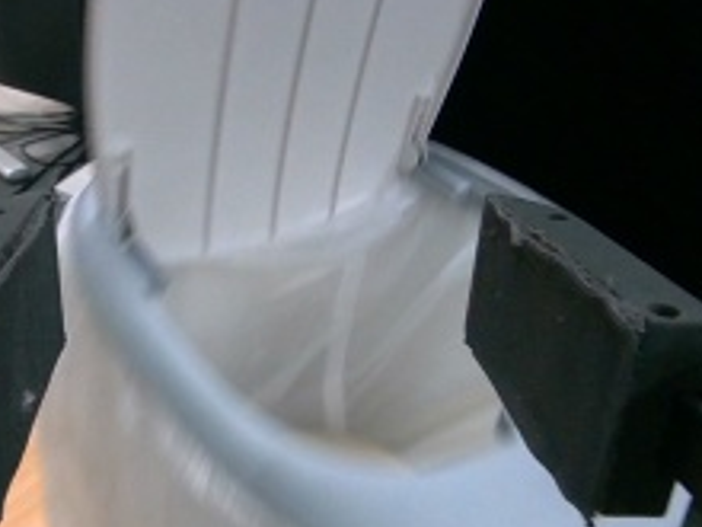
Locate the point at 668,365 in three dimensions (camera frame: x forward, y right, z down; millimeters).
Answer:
(81, 33, 11)

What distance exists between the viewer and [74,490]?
0.21m

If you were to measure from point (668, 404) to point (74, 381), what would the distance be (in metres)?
0.17

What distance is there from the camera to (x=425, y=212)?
0.31 meters

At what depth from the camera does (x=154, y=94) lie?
7.97 inches

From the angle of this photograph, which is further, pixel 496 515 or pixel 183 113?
pixel 183 113

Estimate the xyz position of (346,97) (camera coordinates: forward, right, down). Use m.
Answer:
(0.268, -0.003, -0.064)

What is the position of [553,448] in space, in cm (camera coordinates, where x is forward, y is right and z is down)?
(9.5, 2.5, 2.4)

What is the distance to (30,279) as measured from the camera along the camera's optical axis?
8.8 centimetres

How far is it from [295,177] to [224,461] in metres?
0.14

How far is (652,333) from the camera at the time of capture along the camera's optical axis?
0.261ft

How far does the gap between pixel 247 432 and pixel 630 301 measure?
0.10 meters

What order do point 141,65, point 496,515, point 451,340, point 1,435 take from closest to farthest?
point 1,435, point 496,515, point 141,65, point 451,340

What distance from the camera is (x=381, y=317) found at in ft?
1.09

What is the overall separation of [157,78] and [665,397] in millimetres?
165

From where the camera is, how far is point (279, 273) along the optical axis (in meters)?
0.29

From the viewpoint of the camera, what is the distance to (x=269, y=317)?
302mm

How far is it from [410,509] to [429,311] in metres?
0.17

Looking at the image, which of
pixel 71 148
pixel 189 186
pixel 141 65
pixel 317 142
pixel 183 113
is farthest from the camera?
pixel 71 148

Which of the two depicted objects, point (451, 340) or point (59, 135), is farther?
point (59, 135)

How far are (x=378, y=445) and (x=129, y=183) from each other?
0.21m

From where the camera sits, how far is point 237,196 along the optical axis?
256 millimetres

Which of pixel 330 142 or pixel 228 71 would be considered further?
pixel 330 142
